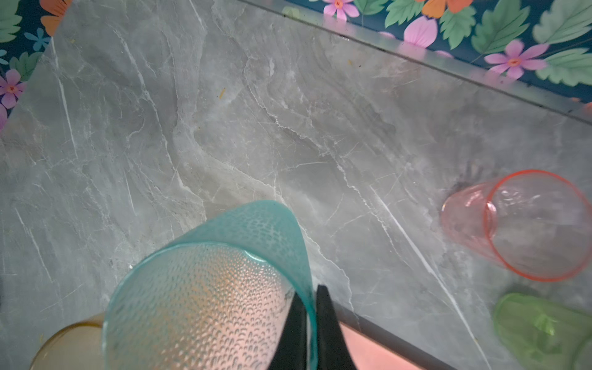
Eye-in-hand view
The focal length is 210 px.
At what distance from the camera does the surface at column 336, row 52 appear? Answer in a sentence.
The surface at column 336, row 52 lies at roughly 29.9 cm from the camera.
Judge whether the surface at column 332, row 272 lies more than 12 cm away from the camera.
yep
So is the surface at column 422, row 329 further from the camera than 40 cm, would you say?
nope
the depth at the surface at column 318, row 257? Answer in a sentence.
The surface at column 318, row 257 has a depth from the camera of 26.7 cm.
Is it more than 48 cm from the camera to the surface at column 221, row 112?
nope
